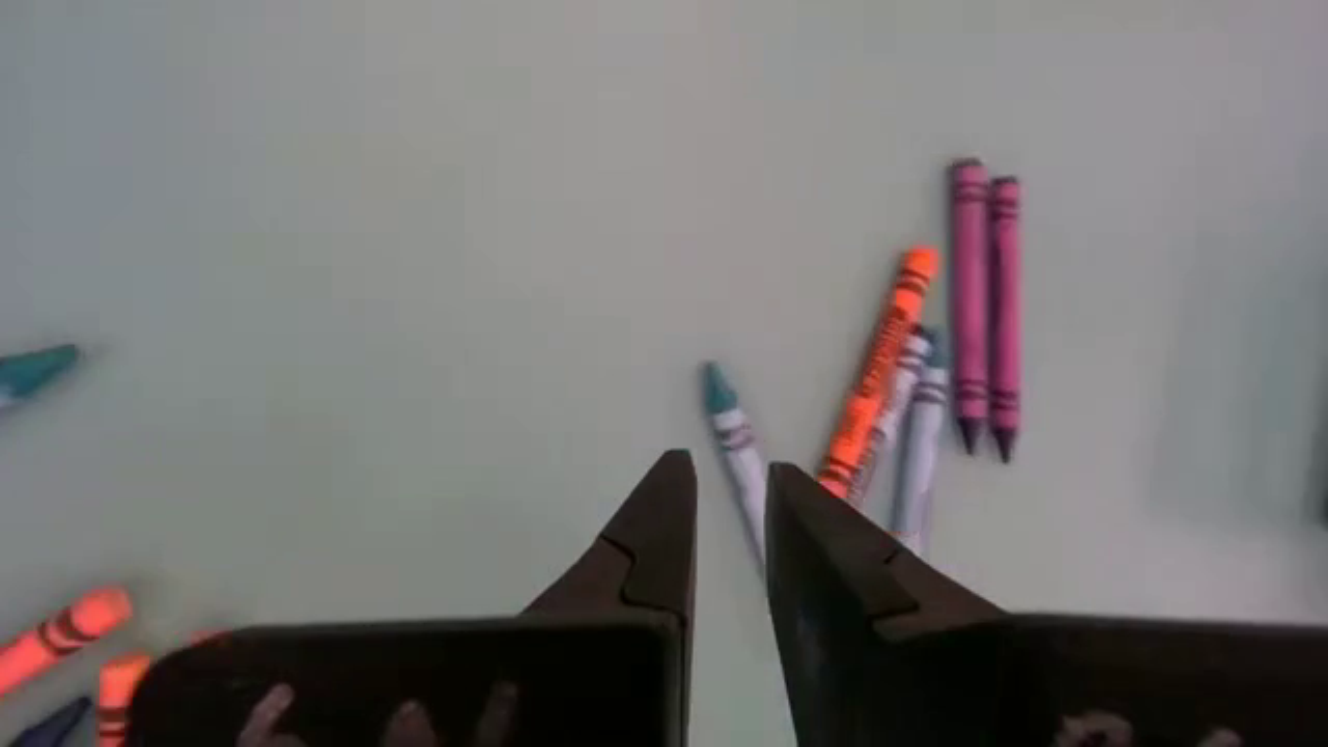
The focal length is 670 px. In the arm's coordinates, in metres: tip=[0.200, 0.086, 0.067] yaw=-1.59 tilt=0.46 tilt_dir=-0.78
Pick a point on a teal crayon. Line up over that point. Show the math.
Teal crayon: pixel (731, 449)
Where the gripper would land: (635, 447)
Gap right in the image: about 0.023 m
Gap up in the image: about -0.001 m
Image right, in the arm's axes = (cos(yaw), sin(yaw)) = (cos(-1.59), sin(-1.59)) = (-0.019, -1.000)
Image up, in the arm's axes = (-sin(yaw), cos(yaw)) = (1.000, -0.019)
Move = gap right * image right + gap up * image up = 0.023 * (-0.019, -1.000) + (-0.001) * (1.000, -0.019) = (-0.001, -0.023) m
Goal = tip + move = (0.200, 0.086) + (-0.001, -0.023) = (0.199, 0.063) m
Length of the move = sqrt((-0.001)^2 + (-0.023)^2) = 0.023 m
Lined up already (within 0.02 m)? 0.023 >= 0.02, so no
